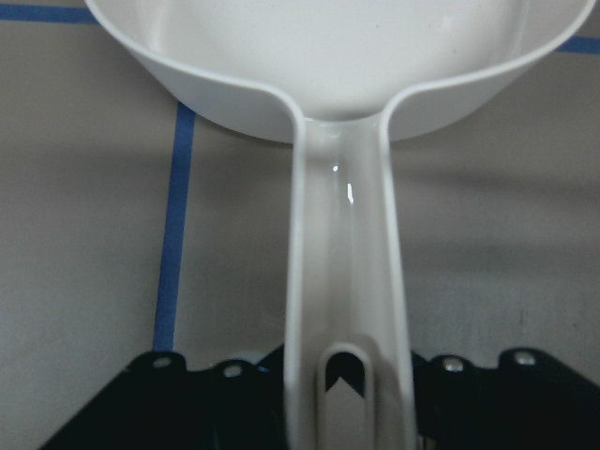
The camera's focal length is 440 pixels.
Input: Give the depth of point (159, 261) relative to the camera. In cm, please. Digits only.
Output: 21.8
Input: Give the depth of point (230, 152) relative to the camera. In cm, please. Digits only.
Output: 22.7
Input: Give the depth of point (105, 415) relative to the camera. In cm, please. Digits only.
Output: 8.7
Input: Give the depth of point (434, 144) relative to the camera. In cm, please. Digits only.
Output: 23.0
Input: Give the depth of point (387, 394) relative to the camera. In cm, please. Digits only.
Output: 11.4
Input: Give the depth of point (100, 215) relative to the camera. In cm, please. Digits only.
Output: 22.1
